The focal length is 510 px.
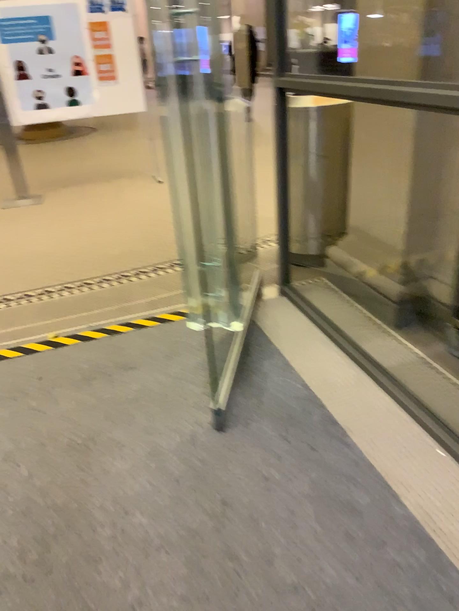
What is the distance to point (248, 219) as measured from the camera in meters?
3.13

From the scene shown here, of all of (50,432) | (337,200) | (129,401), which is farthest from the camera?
(337,200)

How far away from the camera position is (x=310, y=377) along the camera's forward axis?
7.24 feet

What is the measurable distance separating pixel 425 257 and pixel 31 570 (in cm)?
209

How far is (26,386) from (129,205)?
2.92 metres

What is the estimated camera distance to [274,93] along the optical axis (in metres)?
2.52

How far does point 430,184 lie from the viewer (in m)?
2.35

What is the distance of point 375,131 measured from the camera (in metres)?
2.48

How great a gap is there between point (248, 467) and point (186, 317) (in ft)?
3.80

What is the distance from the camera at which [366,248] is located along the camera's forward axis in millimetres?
2756

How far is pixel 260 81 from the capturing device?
263cm

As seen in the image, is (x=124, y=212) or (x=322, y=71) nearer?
(x=322, y=71)

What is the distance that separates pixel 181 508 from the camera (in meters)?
1.63

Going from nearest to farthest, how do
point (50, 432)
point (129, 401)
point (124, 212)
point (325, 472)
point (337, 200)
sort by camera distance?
1. point (325, 472)
2. point (50, 432)
3. point (129, 401)
4. point (337, 200)
5. point (124, 212)

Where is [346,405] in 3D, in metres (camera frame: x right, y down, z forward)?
(0.47, 0.43, 2.02)

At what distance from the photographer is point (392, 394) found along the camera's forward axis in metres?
2.04

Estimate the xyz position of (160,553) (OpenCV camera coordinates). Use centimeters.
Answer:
(-20, 75, 149)

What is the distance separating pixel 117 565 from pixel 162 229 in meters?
3.04

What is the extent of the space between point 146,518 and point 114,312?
150 centimetres

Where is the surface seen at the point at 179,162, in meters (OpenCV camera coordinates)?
(-0.16, -0.44, 1.63)

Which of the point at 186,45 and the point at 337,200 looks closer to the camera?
the point at 186,45

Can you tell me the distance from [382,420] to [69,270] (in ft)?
8.02
